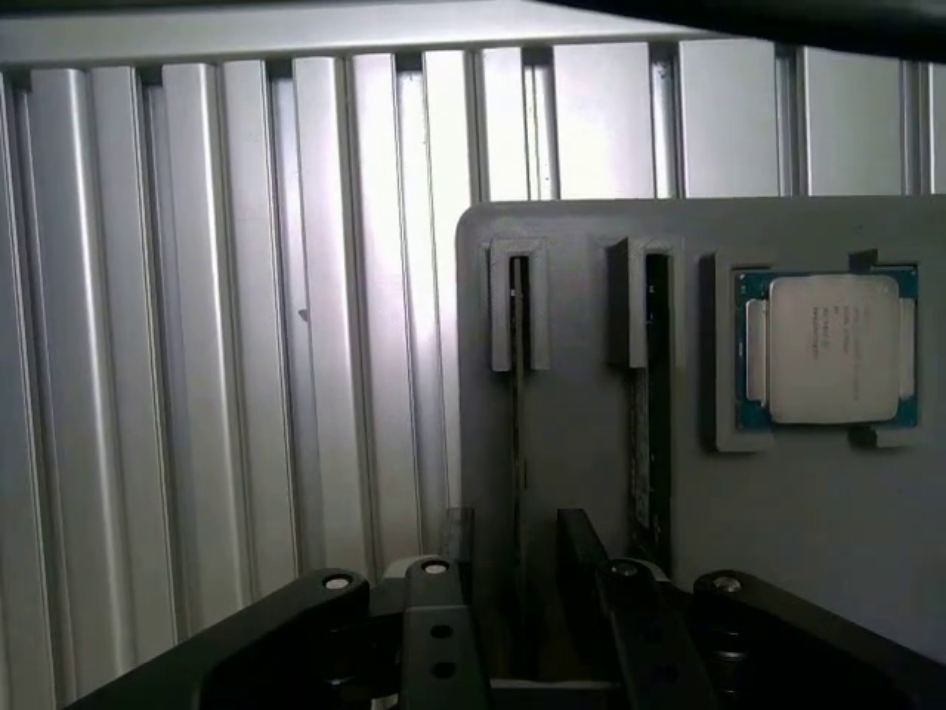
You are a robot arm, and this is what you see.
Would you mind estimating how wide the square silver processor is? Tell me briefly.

Best guess: 3.9 cm.

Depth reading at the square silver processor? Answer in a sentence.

That's 16.4 cm.

